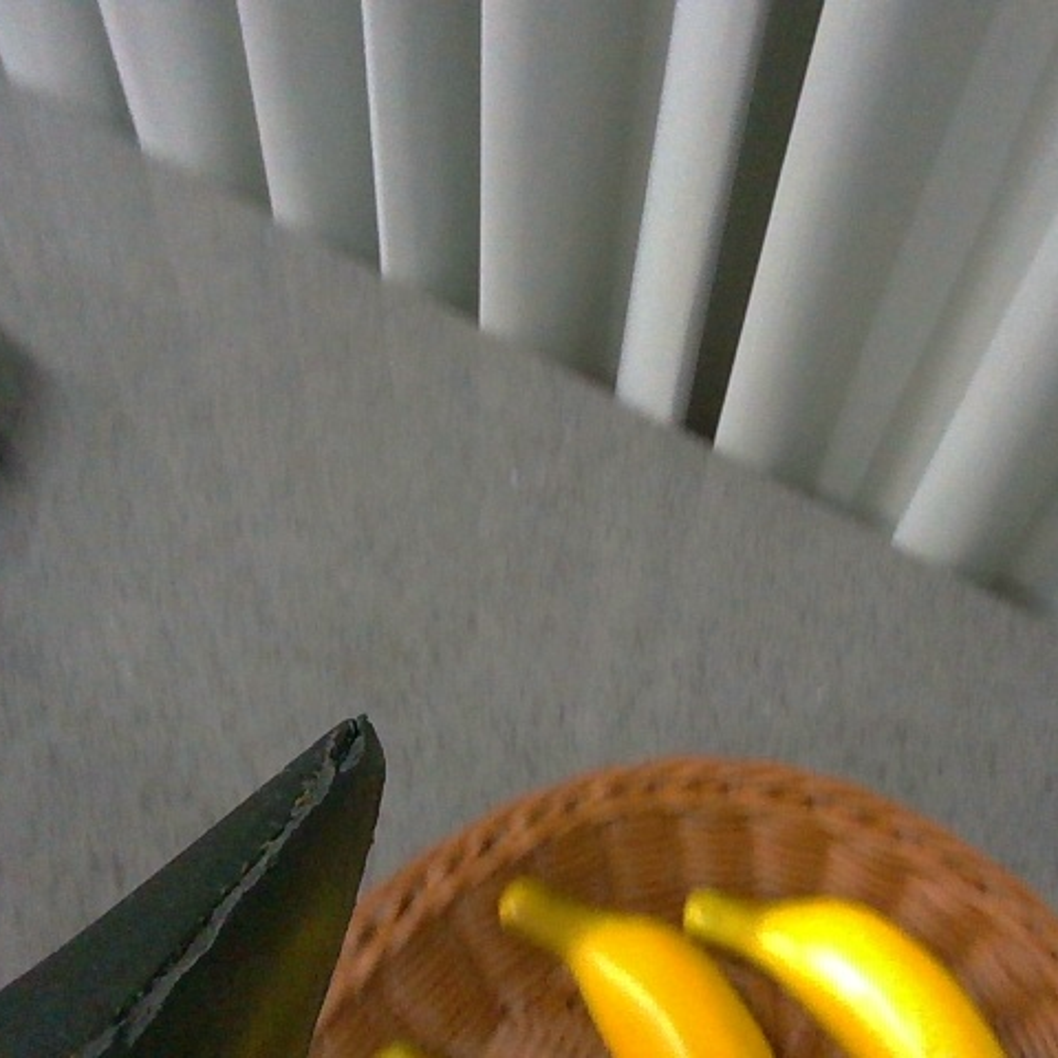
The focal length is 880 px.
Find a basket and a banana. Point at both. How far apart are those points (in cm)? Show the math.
Basket: pixel (430, 975), depth ≈ 25.3 cm
Banana: pixel (887, 1001), depth ≈ 25.5 cm
Gap across the image ≈ 13.3 cm
Depth gap = 25.5 − 25.3 = 0.2 cm
Total distance = √(gap across the image² + depth gap²) = √(13.3² + 0.2²) = 13.3 cm
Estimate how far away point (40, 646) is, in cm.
35.1
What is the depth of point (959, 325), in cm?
40.9
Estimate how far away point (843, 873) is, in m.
0.28
